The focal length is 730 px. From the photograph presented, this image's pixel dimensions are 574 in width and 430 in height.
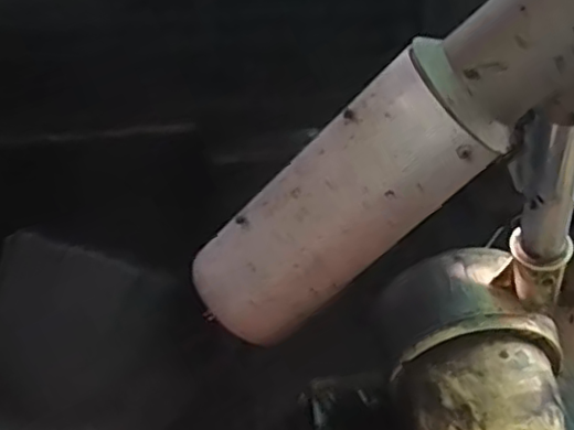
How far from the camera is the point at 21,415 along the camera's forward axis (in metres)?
0.342

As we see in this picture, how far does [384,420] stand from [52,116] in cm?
37.0

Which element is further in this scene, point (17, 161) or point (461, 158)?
point (17, 161)

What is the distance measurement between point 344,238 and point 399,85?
7.6 cm

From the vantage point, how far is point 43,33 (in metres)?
0.630

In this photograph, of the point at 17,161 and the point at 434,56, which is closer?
the point at 434,56

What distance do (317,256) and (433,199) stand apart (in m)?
0.062

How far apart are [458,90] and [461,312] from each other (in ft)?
0.648

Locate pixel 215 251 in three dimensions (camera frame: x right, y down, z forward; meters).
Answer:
(-0.033, 0.019, 0.381)

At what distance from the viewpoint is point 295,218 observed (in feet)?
1.138

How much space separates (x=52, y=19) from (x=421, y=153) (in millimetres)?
407

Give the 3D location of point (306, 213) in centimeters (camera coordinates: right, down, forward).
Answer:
(1.1, 0.0, 34.4)

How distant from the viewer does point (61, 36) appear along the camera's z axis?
2.077ft

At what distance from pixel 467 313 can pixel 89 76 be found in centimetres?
37.5

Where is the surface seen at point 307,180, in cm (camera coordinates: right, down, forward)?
(1.2, -1.6, 34.6)

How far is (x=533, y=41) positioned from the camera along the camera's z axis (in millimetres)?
288

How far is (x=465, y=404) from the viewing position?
430 millimetres

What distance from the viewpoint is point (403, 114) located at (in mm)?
312

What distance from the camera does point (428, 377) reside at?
46.3cm

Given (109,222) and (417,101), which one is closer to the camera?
(417,101)

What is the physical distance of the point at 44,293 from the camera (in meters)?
0.392
